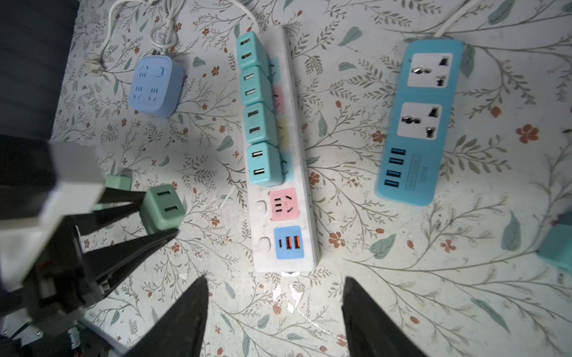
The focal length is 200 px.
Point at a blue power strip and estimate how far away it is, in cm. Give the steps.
Pixel: (418, 123)
Edges: (402, 201), (436, 39)
Span in the image = sqrt((436 - 402)^2 + (201 - 39)^2) = 166 px
Real span: about 15.8 cm
Distance from the camera = focal length * real span / span in the image = 200 * 15.8 / 166 = 19.0 cm
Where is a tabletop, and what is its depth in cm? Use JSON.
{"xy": [402, 278], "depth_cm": 21.6}
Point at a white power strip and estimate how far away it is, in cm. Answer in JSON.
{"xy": [263, 256], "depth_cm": 24.5}
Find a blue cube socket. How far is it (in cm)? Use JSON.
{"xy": [154, 85], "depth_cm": 35.3}
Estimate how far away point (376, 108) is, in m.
0.245
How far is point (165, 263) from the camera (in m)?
0.338
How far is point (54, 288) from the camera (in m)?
0.139
